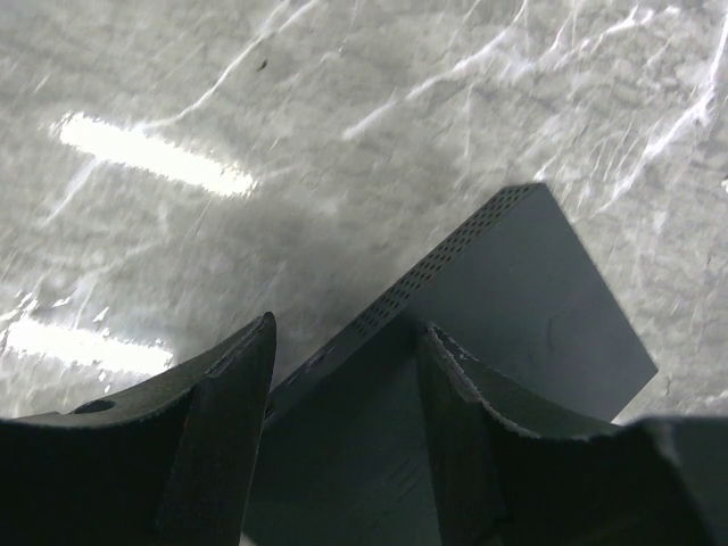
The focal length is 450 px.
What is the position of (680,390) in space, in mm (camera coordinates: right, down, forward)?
(163, 59, 226)

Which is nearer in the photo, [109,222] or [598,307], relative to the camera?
[109,222]

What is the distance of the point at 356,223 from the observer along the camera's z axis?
16.9 centimetres

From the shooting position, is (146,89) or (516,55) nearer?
(146,89)

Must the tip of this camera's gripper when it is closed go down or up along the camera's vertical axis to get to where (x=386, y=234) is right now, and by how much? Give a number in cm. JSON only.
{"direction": "up", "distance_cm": 3.4}

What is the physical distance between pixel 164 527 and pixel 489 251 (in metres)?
0.126

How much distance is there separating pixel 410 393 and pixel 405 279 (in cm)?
4.3

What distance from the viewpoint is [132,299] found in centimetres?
15.0

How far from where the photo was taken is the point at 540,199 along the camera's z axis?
6.39 inches

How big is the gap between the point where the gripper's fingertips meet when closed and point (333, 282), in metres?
0.025

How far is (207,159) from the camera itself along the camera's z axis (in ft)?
0.498

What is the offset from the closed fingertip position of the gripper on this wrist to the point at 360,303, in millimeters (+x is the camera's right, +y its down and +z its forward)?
(5, -7, 23)

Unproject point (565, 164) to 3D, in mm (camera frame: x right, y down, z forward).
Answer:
(88, -48, 192)

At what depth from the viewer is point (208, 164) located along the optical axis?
152mm

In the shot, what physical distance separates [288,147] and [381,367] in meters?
0.084

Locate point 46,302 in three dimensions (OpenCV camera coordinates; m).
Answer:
(-0.103, 0.008, 0.143)

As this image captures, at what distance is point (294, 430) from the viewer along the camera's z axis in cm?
14.5

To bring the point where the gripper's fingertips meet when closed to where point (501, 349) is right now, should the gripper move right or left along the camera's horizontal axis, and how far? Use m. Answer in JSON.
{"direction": "right", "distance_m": 0.057}

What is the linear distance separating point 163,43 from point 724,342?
29.1 centimetres

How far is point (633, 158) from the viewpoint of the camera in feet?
0.661

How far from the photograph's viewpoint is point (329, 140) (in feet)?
0.533

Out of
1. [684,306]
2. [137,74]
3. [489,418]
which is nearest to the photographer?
[489,418]

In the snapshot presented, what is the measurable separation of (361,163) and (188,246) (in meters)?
0.069

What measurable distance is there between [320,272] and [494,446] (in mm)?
112

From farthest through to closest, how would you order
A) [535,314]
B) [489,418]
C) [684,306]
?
[684,306] → [535,314] → [489,418]

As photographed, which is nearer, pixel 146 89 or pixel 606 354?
pixel 146 89

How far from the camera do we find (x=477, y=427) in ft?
0.239
